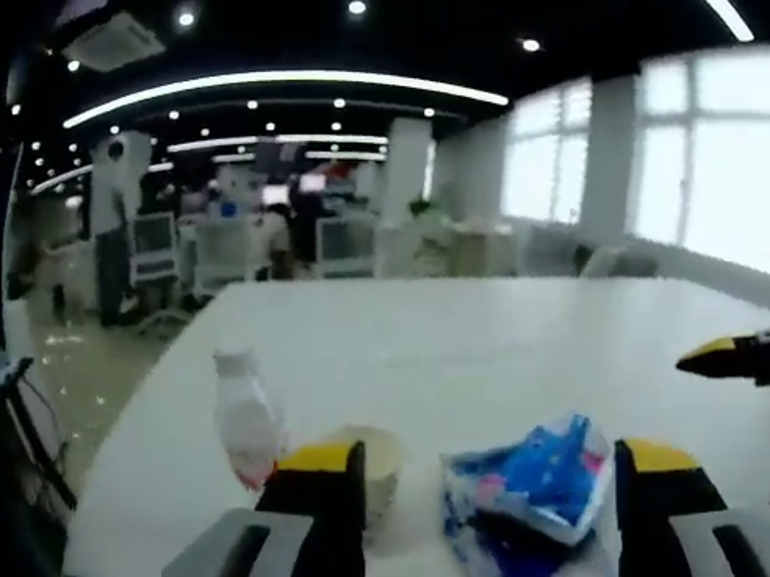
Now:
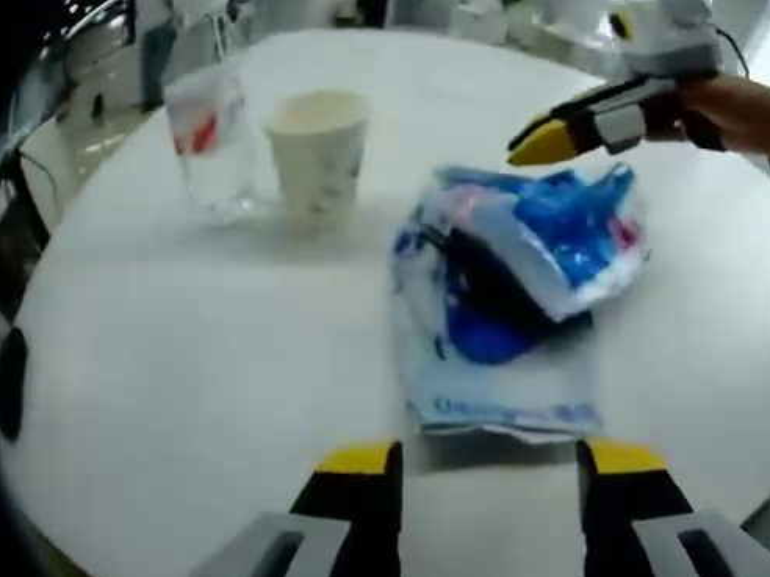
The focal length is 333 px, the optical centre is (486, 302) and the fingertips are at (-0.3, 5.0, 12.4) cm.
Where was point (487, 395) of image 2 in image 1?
out of view
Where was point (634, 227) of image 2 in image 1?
[599, 453]
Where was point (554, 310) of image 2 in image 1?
[569, 541]
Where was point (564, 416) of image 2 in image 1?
out of view
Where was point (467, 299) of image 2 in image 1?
[510, 553]
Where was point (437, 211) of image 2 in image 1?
[462, 496]
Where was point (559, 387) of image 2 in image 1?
[590, 576]
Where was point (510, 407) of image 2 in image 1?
out of view
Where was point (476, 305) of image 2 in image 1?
[517, 553]
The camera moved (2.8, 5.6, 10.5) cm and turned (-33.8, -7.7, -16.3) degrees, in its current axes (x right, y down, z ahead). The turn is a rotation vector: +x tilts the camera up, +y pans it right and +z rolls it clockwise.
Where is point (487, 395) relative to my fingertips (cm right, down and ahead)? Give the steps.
In image 1: out of view, so can't triangulate
Depth by eye ≈ 16.1 cm
Right of the camera = (x − centre x) × depth ÷ focal length = (487 − 486) × 16.1 ÷ 333 = 0.0 cm
Down from the camera = (y − centre y) × depth ÷ focal length = (395 − 302) × 16.1 ÷ 333 = 4.5 cm
From the fingertips = (right, down, depth) − fingertips = (0.0, 4.5, 16.1) − (-0.3, 5.0, 12.4) = (0.3, -0.5, 3.7) cm
Is that point where the fingertips would close? no
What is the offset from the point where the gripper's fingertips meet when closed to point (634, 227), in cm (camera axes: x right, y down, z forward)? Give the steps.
In image 1: (599, 453)
Lens distortion: too large to triangulate
Depth by eye ≈ 24.5 cm
Right of the camera ≈ 11.9 cm
Down from the camera ≈ -6.1 cm
From the fingertips = (right, down, depth) − fingertips = (11.9, -6.1, 24.5) − (-0.3, 5.0, 12.4) = (12.2, -11.1, 12.1) cm
Is that point where the fingertips would close? no
